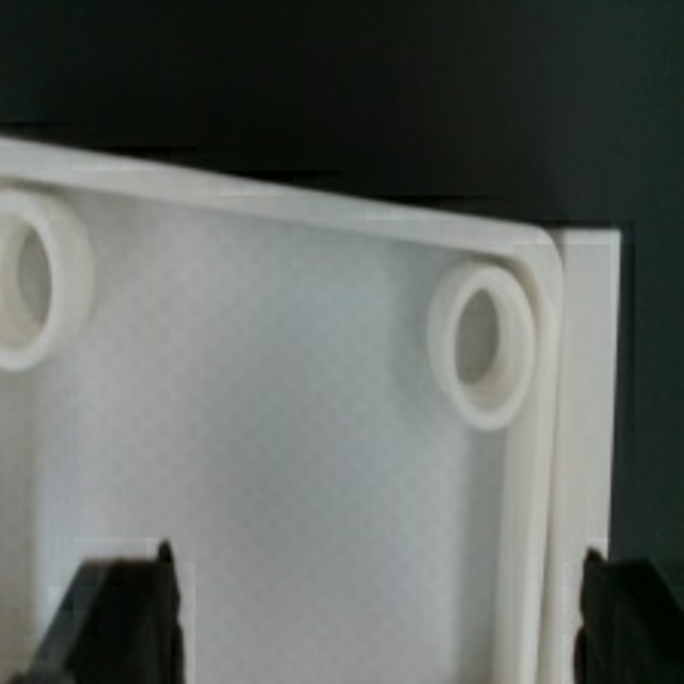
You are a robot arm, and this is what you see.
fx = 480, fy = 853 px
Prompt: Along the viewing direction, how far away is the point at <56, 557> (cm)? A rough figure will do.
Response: 19 centimetres

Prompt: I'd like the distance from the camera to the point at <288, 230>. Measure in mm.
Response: 191 millimetres

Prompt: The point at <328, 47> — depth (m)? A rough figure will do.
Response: 0.19 metres

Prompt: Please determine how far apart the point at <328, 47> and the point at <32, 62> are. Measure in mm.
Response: 111 millimetres

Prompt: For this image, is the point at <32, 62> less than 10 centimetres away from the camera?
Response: No

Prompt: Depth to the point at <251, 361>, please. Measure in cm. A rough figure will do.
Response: 19 centimetres

